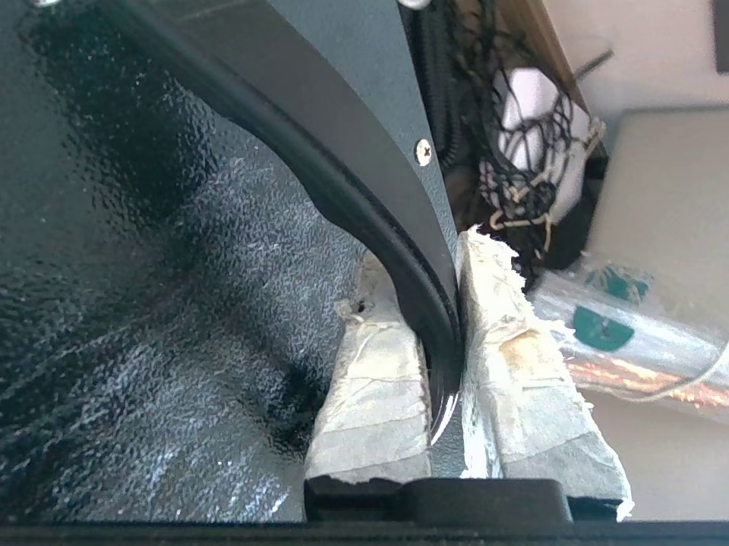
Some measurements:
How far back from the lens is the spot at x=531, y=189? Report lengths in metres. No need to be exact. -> 0.83 m
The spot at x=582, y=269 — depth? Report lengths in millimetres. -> 809 mm
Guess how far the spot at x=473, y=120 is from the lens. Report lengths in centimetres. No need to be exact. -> 74 cm
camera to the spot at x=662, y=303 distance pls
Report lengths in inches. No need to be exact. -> 28 in
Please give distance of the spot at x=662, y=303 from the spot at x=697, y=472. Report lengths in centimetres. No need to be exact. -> 23 cm
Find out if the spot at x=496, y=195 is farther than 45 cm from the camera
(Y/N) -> Y
